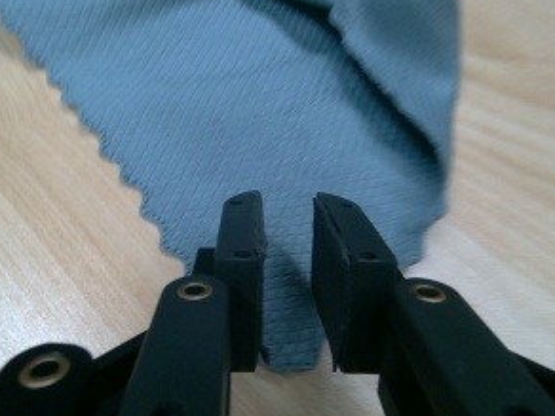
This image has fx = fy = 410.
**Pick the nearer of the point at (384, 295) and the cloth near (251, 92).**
point at (384, 295)

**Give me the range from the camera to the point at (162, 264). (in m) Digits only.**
0.114

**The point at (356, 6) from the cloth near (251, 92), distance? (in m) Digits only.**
0.049

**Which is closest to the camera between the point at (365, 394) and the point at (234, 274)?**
point at (234, 274)

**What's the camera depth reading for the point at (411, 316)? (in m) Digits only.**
0.064

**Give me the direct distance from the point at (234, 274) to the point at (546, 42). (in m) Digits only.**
0.167

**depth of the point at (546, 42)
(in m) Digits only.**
0.169

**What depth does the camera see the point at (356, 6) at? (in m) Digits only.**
0.148

